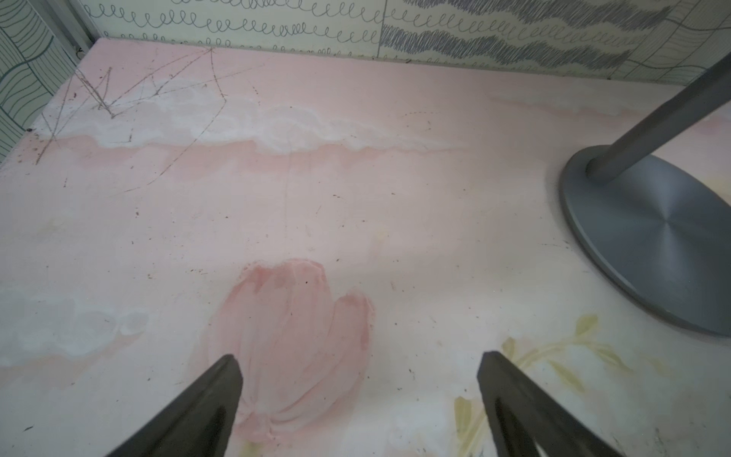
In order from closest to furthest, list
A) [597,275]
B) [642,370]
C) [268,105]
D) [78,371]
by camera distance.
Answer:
[78,371] < [642,370] < [597,275] < [268,105]

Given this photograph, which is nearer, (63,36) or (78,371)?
(78,371)

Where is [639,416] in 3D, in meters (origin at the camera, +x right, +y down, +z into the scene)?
(0.190, 0.124, 0.175)

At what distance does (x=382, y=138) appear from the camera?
277 mm

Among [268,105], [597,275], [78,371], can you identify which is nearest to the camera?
[78,371]

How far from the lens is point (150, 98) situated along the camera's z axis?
10.76 inches

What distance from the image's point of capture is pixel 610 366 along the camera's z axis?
189 mm

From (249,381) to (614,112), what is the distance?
1.644 feet

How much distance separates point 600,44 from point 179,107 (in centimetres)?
55.6

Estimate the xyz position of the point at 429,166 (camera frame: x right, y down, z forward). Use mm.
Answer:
(69, -55, 265)

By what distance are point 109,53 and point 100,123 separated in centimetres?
12.4

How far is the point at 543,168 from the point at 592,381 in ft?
0.63

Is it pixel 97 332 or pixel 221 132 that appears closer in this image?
pixel 97 332

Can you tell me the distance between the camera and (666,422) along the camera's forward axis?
0.17 metres

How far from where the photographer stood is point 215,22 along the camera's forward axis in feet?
1.06

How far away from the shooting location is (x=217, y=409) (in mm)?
81

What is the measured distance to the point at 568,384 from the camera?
0.18m

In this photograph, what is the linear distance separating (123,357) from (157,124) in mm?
204

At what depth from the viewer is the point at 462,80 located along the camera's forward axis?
35.1cm

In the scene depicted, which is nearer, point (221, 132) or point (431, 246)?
point (431, 246)

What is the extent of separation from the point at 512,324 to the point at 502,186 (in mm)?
131

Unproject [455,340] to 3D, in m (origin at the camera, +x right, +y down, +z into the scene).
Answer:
(0.067, 0.079, 0.186)

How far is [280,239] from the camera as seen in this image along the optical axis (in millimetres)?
209
